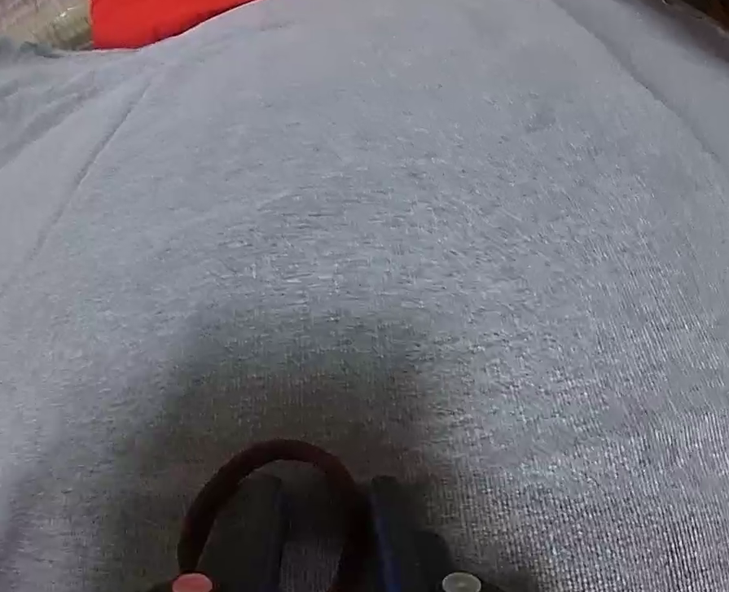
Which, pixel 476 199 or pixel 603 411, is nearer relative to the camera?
pixel 603 411

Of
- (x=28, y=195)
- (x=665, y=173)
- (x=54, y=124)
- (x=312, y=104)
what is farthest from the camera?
(x=54, y=124)

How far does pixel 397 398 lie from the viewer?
0.138 m

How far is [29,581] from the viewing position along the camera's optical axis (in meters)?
0.112

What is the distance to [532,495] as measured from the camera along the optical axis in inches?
4.47

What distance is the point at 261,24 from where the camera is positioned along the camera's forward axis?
0.394 m

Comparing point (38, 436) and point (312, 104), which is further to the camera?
point (312, 104)

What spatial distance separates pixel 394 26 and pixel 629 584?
35.5cm

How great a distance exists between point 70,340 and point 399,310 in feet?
0.426

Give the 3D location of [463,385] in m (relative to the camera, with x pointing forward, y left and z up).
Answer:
(0.137, -0.028, -0.025)

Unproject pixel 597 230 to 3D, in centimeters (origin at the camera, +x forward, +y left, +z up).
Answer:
(16.6, -8.4, 2.5)

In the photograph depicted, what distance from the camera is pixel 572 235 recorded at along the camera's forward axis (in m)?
0.166

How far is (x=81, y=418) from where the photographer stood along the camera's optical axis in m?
0.150

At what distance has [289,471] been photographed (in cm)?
12.8

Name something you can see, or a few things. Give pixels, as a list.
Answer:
- dark red band (280, 449)

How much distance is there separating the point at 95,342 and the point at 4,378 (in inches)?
2.05

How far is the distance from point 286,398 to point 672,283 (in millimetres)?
132

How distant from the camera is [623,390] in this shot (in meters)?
0.127
